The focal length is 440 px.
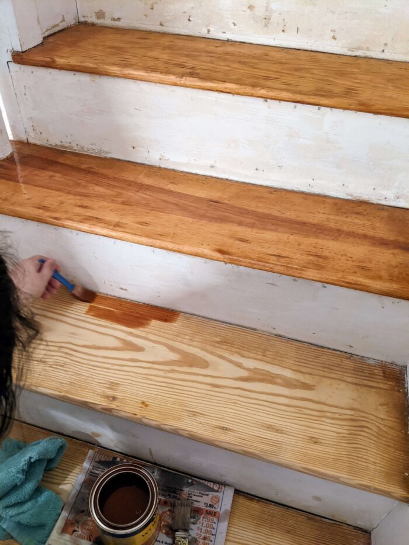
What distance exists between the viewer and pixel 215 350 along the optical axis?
0.86m

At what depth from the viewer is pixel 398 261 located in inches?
29.9

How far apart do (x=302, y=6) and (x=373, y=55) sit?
0.63 feet

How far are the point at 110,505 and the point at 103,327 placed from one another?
1.09 feet

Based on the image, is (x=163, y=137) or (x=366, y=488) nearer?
(x=366, y=488)

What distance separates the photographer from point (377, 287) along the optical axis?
0.72 meters

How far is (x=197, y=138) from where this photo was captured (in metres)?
0.92

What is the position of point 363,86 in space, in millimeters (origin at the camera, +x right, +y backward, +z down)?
(308, -855, -361)

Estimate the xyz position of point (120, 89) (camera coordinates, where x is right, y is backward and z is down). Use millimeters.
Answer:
(-171, -903, -374)

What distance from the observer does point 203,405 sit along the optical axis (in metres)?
0.78

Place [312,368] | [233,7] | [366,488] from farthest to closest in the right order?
[233,7]
[312,368]
[366,488]

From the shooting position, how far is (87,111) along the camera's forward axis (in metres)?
0.95

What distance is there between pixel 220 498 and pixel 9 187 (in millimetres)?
782

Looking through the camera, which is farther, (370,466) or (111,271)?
(111,271)

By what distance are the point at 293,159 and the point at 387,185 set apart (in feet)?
0.62

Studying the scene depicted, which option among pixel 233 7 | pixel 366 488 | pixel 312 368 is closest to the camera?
pixel 366 488

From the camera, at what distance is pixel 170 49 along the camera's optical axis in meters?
0.99

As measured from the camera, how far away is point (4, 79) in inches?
37.7

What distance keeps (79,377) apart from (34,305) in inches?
8.2

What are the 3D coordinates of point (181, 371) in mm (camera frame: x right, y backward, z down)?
(-43, -827, 186)

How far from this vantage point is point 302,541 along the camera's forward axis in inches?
35.0

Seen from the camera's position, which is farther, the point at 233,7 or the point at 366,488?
the point at 233,7

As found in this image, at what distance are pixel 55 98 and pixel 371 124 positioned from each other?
649 mm
